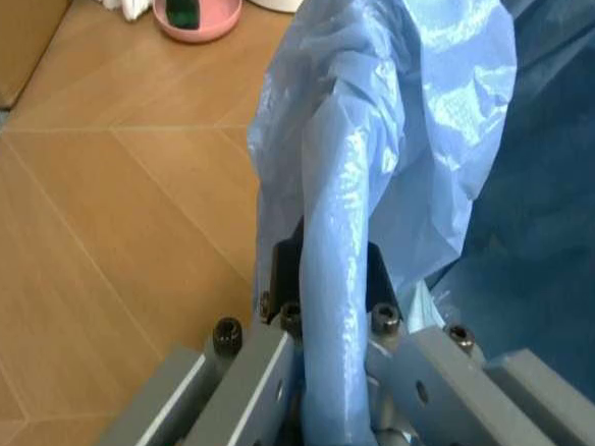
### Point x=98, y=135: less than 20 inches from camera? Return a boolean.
false

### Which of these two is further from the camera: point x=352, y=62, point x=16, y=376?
point x=16, y=376

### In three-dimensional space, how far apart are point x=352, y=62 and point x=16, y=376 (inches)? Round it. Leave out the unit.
20

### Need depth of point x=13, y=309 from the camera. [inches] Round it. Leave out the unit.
18

